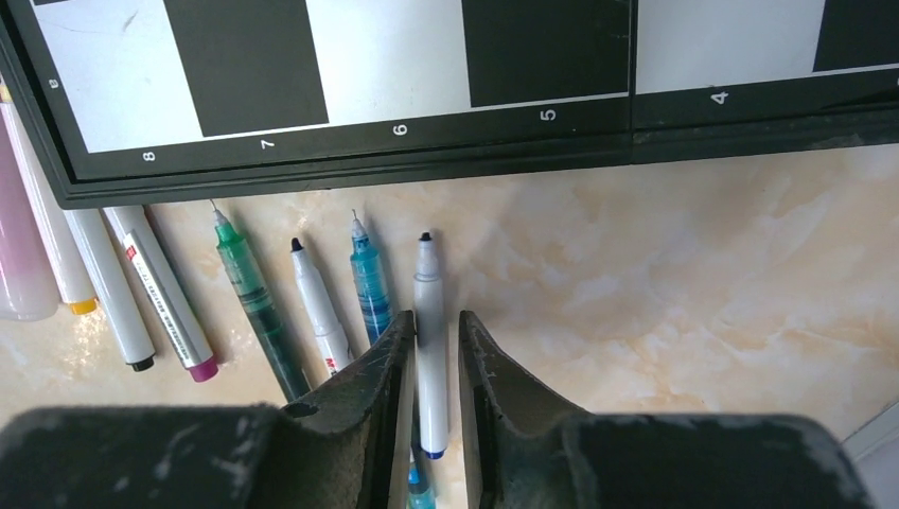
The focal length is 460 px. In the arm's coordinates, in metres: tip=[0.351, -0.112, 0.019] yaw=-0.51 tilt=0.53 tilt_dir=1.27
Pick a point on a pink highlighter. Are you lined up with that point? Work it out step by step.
Pink highlighter: pixel (29, 294)
Where the gripper would land: (437, 320)
Error right in the picture ≈ -0.145 m
Error up in the picture ≈ 0.001 m
Picture right, in the arm's axes = (cos(yaw), sin(yaw)) = (cos(-0.51), sin(-0.51)) = (0.873, -0.488)
Picture up, in the arm's axes = (-sin(yaw), cos(yaw)) = (0.488, 0.873)
Move = error right * picture right + error up * picture up = -0.145 * (0.873, -0.488) + 0.001 * (0.488, 0.873) = (-0.126, 0.072) m
Goal = tip + move = (0.351, -0.112) + (-0.126, 0.072) = (0.225, -0.040) m
Length of the move = sqrt((-0.126)^2 + 0.072^2) = 0.145 m
Lined up (within 0.02 m)? 0.145 >= 0.02, so no
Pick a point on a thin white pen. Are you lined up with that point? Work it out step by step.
Thin white pen: pixel (85, 222)
Where the gripper would land: (437, 320)
Error right in the picture ≈ -0.119 m
Error up in the picture ≈ 0.028 m
Picture right, in the arm's axes = (cos(yaw), sin(yaw)) = (cos(-0.51), sin(-0.51)) = (0.873, -0.488)
Picture up, in the arm's axes = (-sin(yaw), cos(yaw)) = (0.488, 0.873)
Move = error right * picture right + error up * picture up = -0.119 * (0.873, -0.488) + 0.028 * (0.488, 0.873) = (-0.090, 0.083) m
Goal = tip + move = (0.351, -0.112) + (-0.090, 0.083) = (0.261, -0.029) m
Length of the move = sqrt((-0.090)^2 + 0.083^2) = 0.122 m
Lined up (within 0.02 m)? 0.122 >= 0.02, so no
